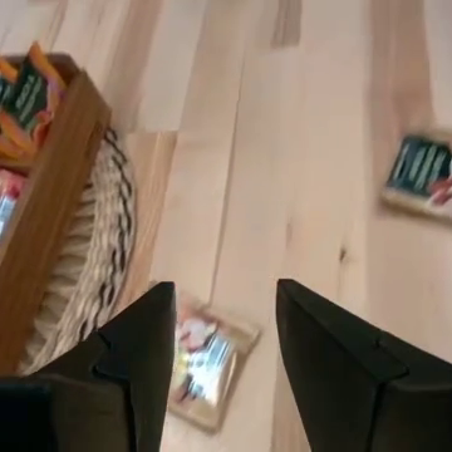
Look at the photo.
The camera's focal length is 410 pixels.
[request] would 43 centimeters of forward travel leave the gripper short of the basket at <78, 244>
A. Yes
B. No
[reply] B
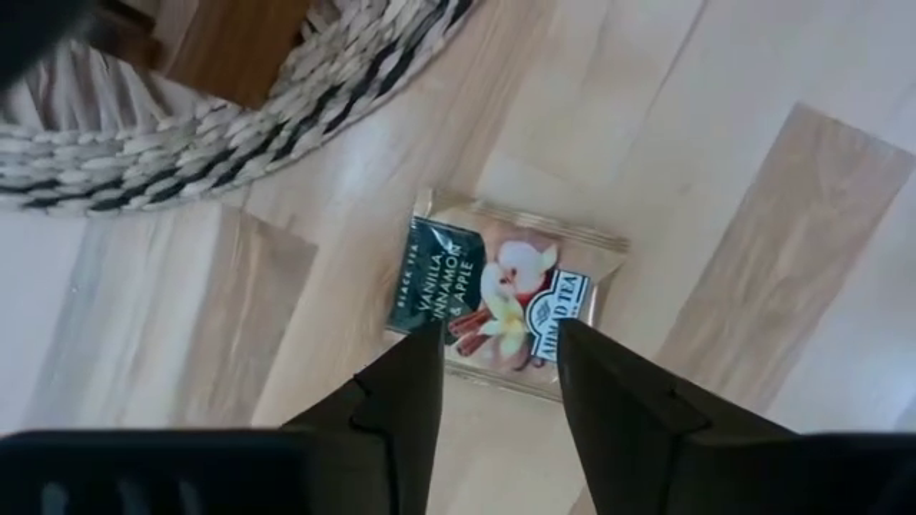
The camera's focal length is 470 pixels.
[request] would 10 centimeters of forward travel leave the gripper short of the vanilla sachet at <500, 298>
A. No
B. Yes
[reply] A
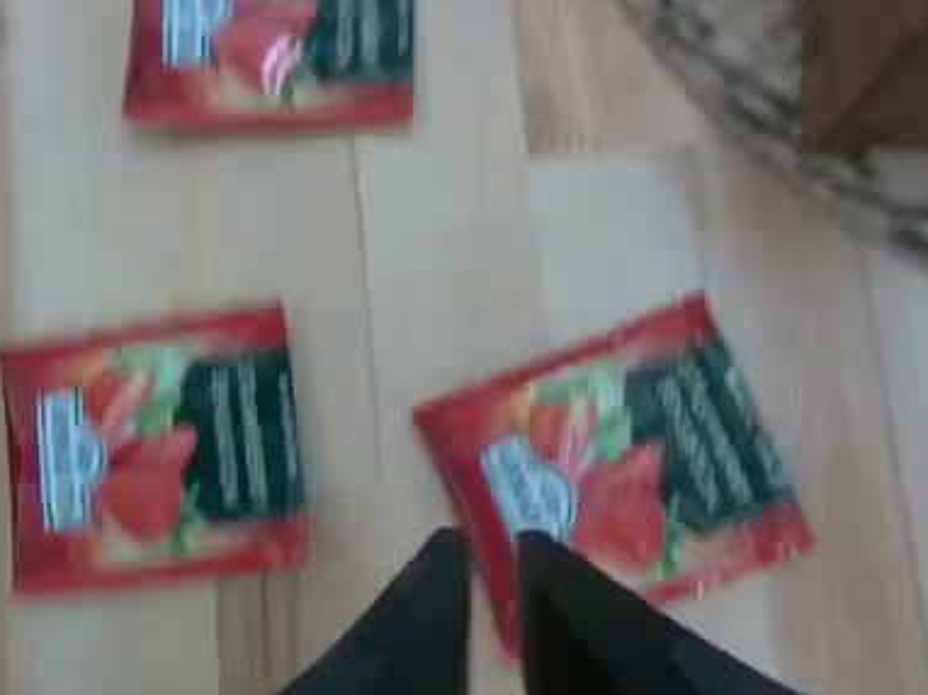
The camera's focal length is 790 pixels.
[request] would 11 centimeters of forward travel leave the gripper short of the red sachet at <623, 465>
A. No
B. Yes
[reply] A
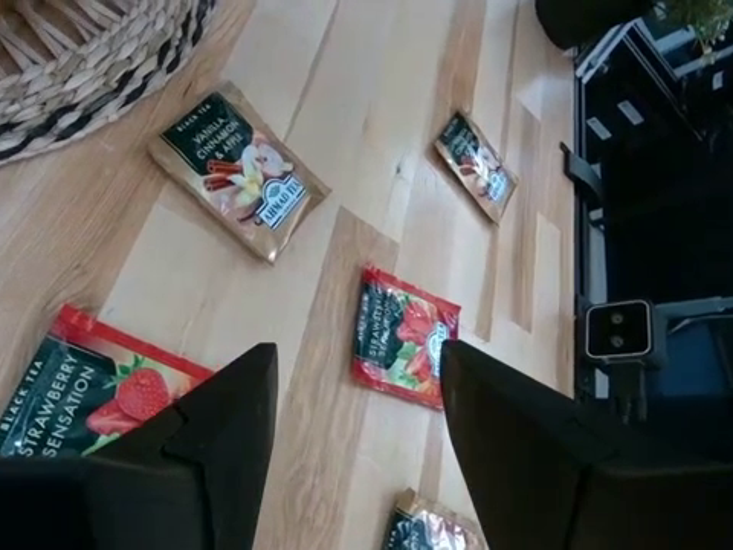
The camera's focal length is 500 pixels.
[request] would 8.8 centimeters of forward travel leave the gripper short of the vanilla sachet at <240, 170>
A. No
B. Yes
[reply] B
